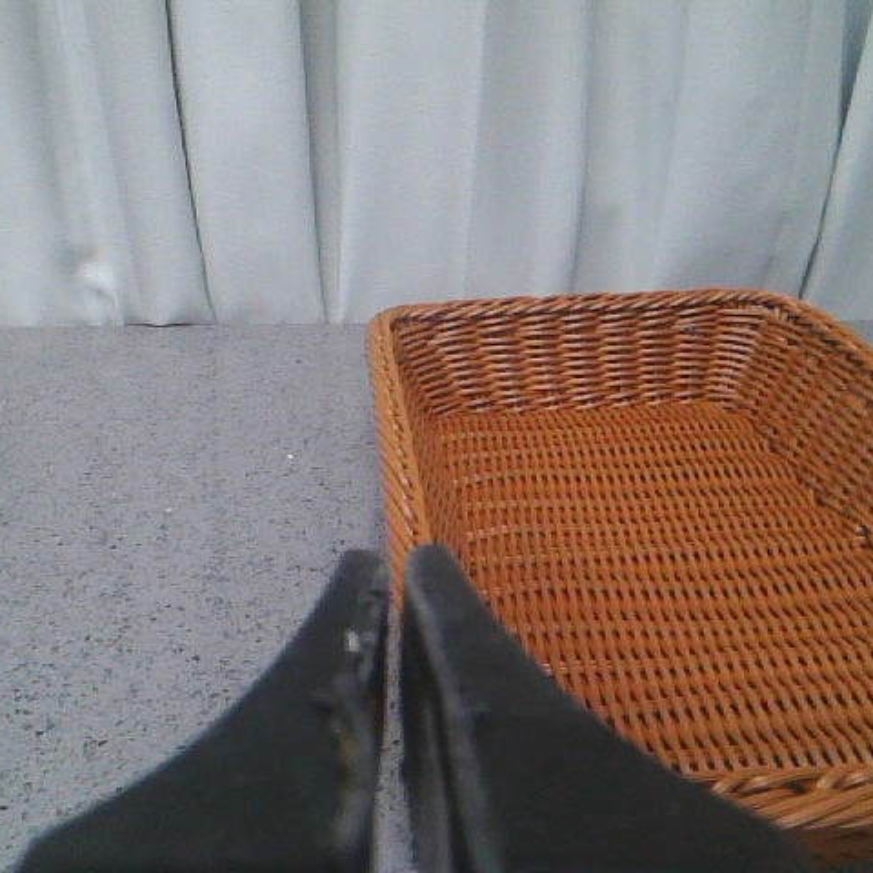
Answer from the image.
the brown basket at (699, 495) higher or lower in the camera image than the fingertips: Higher.
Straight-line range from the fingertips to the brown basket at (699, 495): 33.9 cm.
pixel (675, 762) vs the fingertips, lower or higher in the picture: Lower.
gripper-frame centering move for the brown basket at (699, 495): 14.9 cm right, 11.8 cm down.
